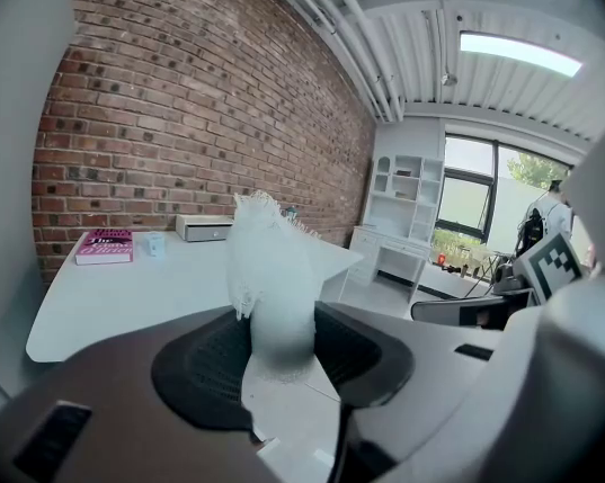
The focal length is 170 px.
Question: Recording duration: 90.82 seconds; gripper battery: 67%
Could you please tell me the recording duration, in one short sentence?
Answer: The recording duration is 90.82 seconds.

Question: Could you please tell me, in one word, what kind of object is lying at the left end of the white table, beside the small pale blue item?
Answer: Book

Question: Tell me the distance between the camera and the spot located at [270, 275].
Answer: about 3.2 inches

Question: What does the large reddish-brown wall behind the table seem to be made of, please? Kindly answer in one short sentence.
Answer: The wall seems to be made of bricks.

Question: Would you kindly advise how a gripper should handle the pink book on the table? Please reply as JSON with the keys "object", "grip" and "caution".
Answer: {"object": "pink book", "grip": "hold it firmly across the spine and keep it closed", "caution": "avoid bending the cover or pages"}

Question: Using depth, how far is the spot located at [270, 275] from the brick wall located at [180, 106]?
Answer: about 34.4 inches

